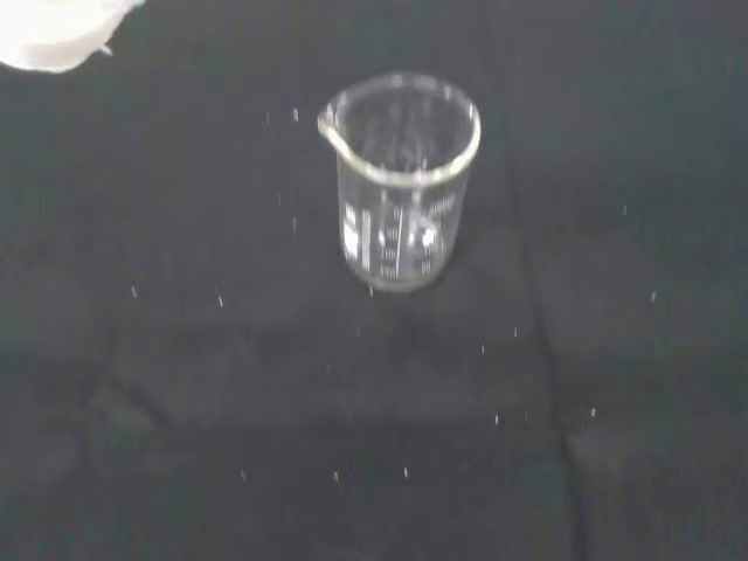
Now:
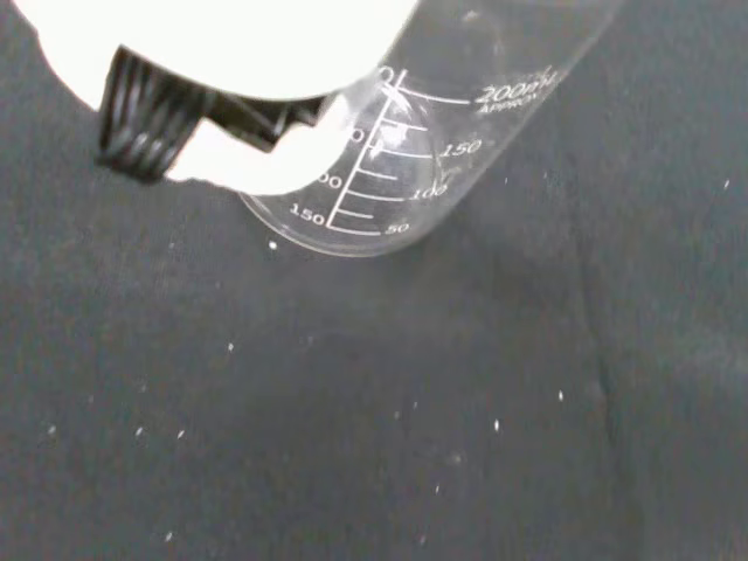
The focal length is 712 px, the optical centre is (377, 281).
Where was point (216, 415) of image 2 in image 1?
[355, 361]
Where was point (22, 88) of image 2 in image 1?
[261, 246]
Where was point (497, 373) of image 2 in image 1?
[484, 328]
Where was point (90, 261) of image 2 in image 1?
[298, 309]
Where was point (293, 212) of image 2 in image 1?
[374, 273]
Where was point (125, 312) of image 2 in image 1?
[314, 326]
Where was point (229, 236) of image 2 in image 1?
[351, 289]
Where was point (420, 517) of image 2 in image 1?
[448, 392]
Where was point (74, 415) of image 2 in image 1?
[302, 367]
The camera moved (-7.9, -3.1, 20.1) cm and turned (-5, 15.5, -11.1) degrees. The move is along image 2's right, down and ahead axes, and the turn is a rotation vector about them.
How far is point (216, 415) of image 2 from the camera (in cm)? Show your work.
In image 1: (355, 361)
Lens distortion: small
Without the rotation = (355, 361) rotated by (5, -15.5, 11.1) degrees = (148, 276)
Disparity in y = 276 − 415 = -139 px
Pixels from centre = 276 − 281 = -5 px
Depth = (focal length × move down − pixels from centre × move ahead) / disparity = (712 × (-3.1) − (-5) × 20.1) / (-139) = (-2207.2 − (-100.5)) / (-139) = -2106.7 / (-139) = 15.2 cm
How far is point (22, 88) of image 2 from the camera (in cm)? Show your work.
In image 1: (261, 246)
Lens distortion: small
Without the rotation = (261, 246) rotated by (5, -15.5, 11.1) degrees = (64, 134)
Disparity in y = 134 − 88 = 46 px
Pixels from centre = 134 − 281 = -147 px
Depth = (focal length × move down − pixels from centre × move ahead) / disparity = (712 × (-3.1) − (-147) × 20.1) / 46 = (-2207.2 − (-2954.7)) / 46 = 747.5 / 46 = 16.2 cm
